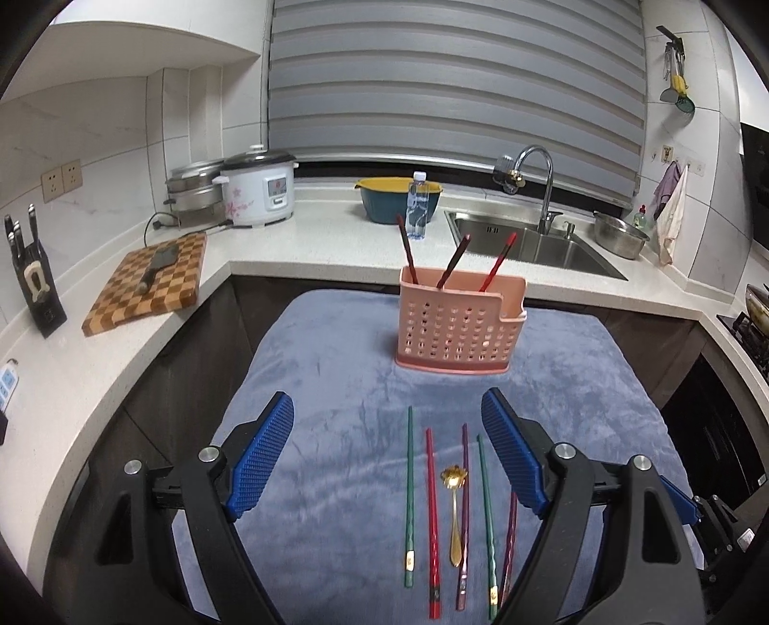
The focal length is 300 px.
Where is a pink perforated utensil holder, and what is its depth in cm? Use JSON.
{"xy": [461, 326], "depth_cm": 39.4}
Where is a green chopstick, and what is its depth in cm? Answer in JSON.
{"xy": [410, 494], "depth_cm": 27.5}
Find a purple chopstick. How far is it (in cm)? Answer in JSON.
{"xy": [465, 518], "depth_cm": 24.6}
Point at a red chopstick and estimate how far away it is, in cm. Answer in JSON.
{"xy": [431, 523], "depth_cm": 24.5}
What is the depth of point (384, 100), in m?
0.91
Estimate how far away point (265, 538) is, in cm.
21.5
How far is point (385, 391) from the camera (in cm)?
40.6
